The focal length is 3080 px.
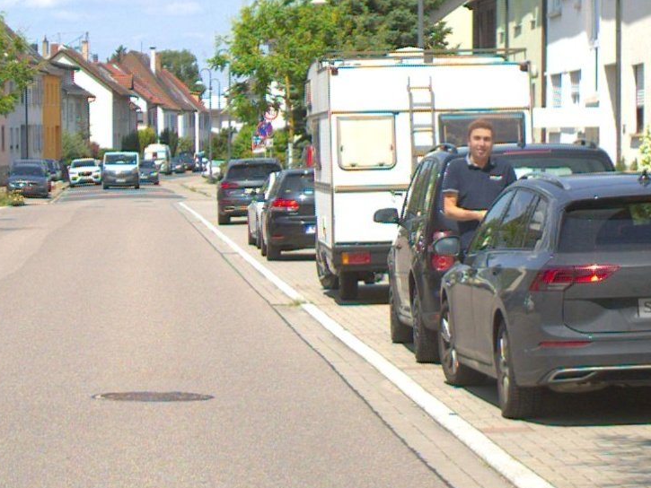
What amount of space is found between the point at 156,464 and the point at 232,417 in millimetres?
3401

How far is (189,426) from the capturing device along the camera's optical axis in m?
19.1

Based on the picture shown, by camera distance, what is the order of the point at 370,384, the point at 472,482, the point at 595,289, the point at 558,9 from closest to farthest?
the point at 472,482 < the point at 595,289 < the point at 370,384 < the point at 558,9

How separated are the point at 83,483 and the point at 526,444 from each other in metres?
3.43

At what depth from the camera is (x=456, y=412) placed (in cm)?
2017

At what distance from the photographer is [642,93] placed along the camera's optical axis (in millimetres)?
64405

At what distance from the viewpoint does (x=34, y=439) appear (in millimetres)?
17934

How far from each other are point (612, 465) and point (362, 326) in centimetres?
1507

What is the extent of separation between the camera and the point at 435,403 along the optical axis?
829 inches

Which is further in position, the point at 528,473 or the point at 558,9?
the point at 558,9

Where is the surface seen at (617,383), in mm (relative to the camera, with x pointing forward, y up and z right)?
(17534, -781, 1645)

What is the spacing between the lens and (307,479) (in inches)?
621

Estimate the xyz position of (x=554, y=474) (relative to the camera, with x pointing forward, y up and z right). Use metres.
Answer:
(16.12, -1.19, 1.18)

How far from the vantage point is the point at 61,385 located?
73.8 feet

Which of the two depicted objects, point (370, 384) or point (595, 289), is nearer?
point (595, 289)

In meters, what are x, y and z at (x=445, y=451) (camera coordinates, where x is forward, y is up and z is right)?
(17.65, -1.18, 0.68)

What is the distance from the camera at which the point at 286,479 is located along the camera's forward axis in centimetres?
1573

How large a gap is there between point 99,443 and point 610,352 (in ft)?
9.74

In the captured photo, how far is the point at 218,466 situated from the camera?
54.1ft

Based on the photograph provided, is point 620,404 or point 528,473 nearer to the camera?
point 528,473

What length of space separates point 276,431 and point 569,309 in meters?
2.23

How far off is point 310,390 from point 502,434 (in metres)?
3.69

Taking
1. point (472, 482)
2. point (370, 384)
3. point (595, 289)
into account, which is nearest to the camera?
point (472, 482)
